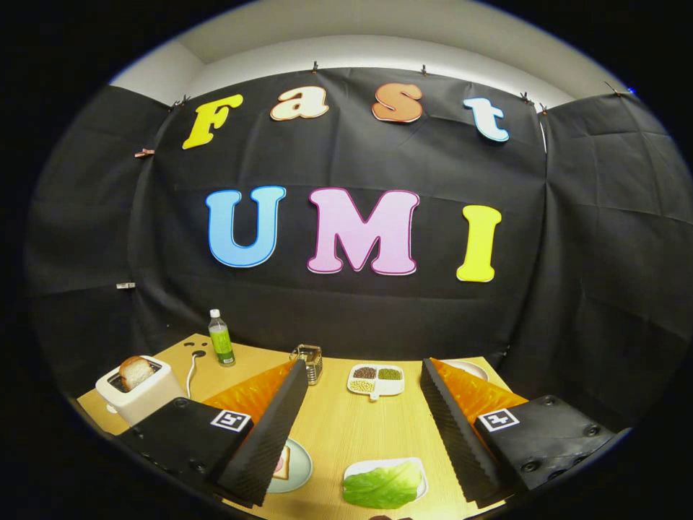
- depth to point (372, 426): 16.1 in
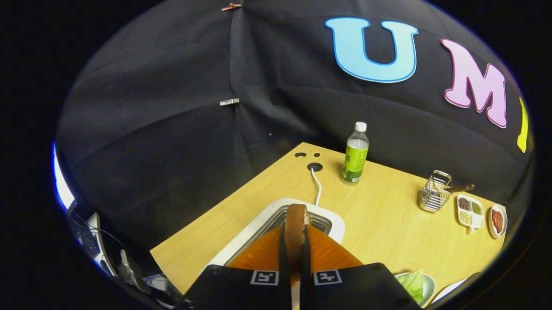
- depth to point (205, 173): 30.0 in
